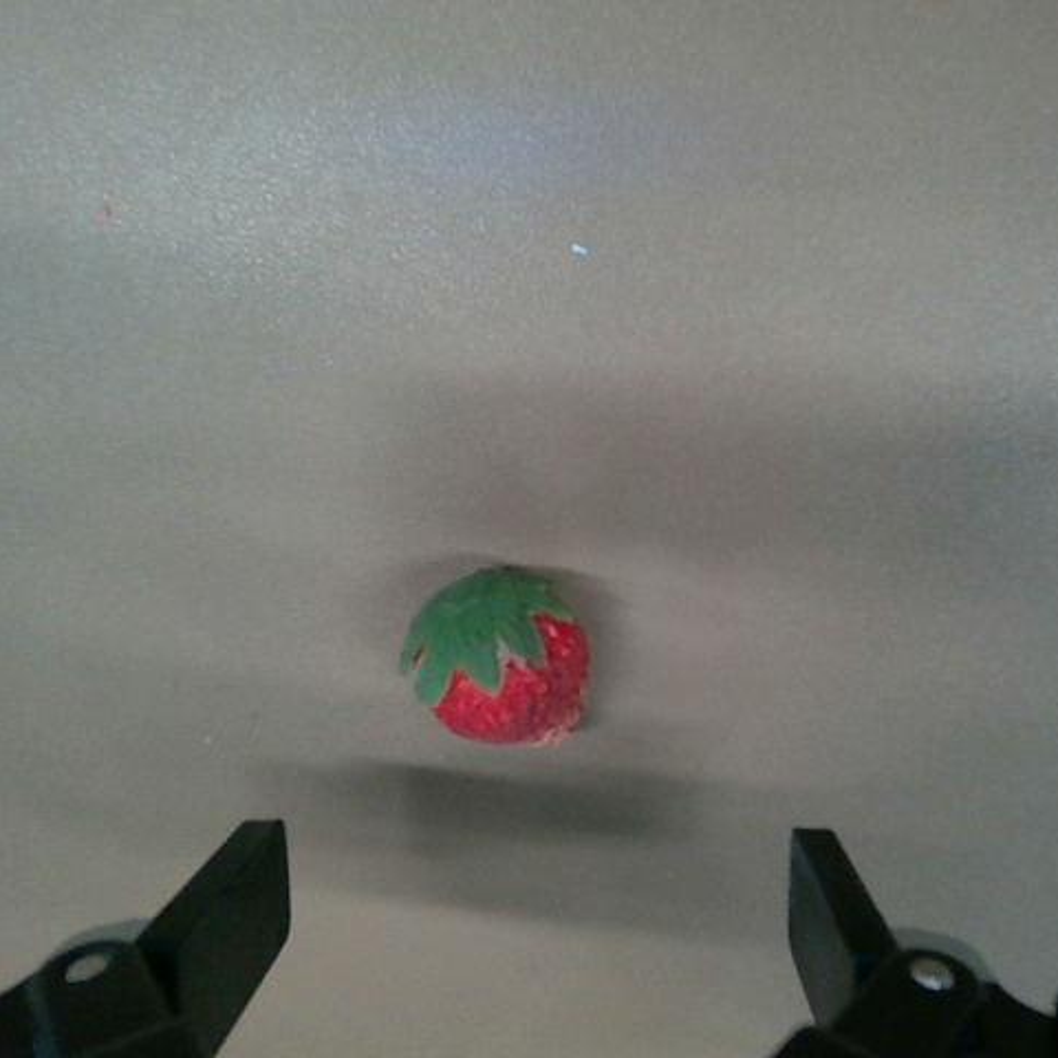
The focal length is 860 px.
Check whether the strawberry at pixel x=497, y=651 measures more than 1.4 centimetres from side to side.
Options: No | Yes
Yes
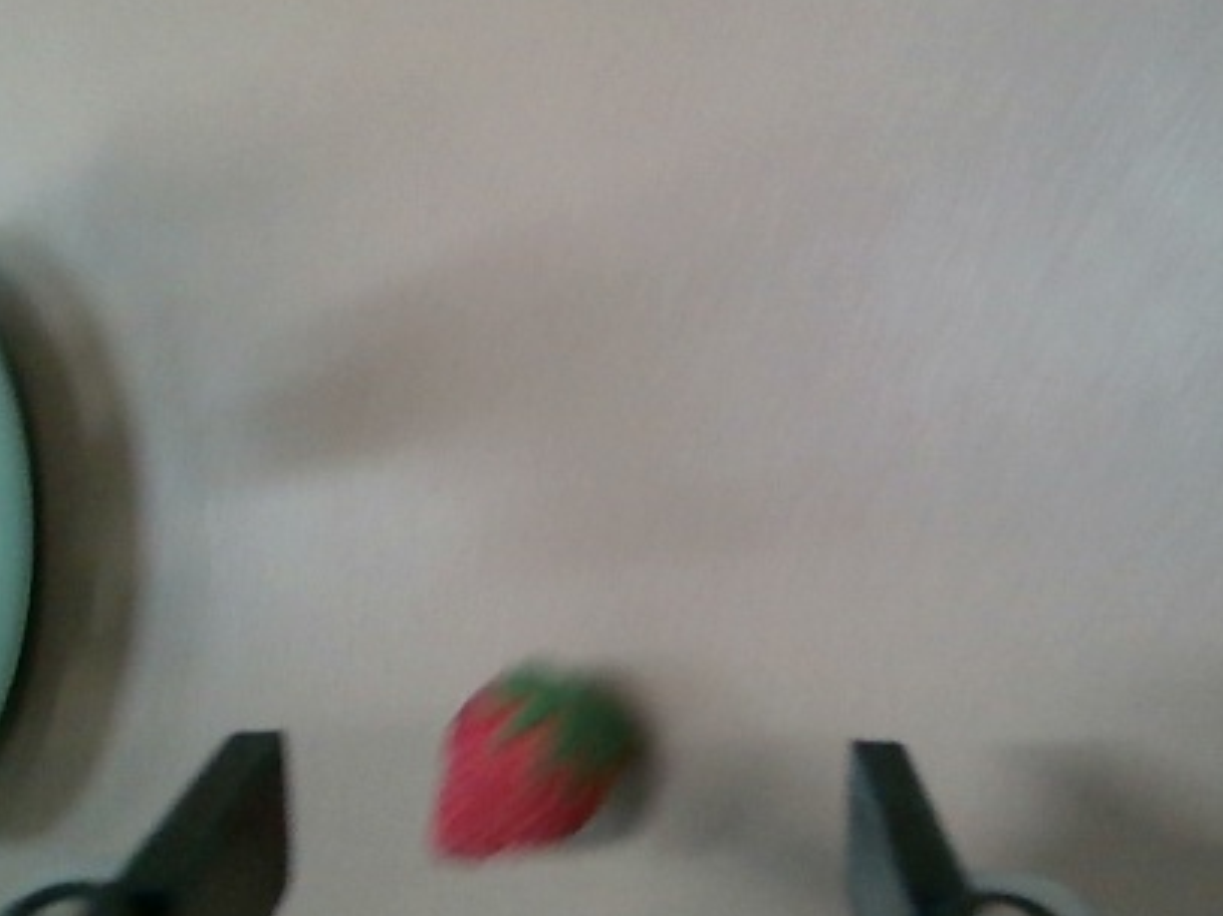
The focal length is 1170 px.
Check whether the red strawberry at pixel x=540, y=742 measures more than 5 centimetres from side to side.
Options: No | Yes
No
